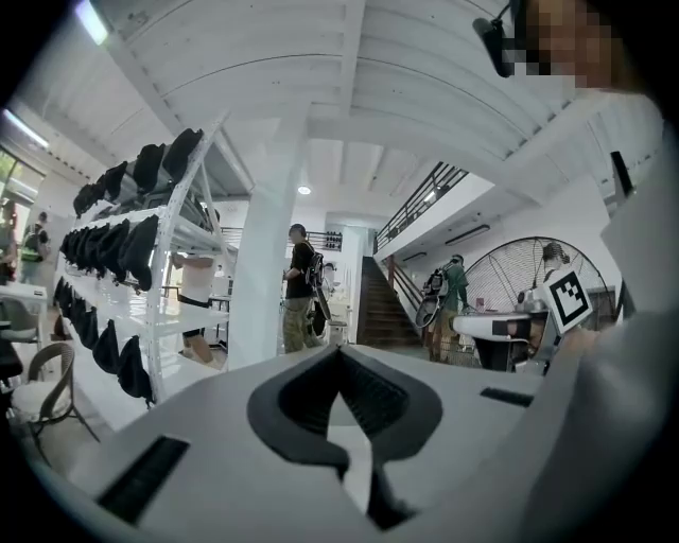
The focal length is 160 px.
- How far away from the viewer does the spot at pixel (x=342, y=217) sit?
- 279.1 in
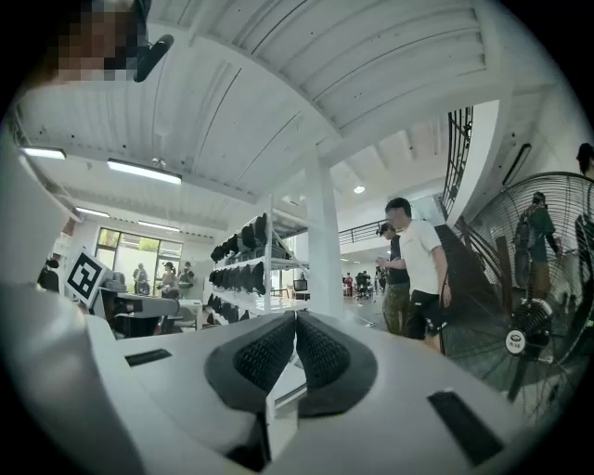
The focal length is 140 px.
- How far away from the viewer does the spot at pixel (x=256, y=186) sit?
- 90.9 in
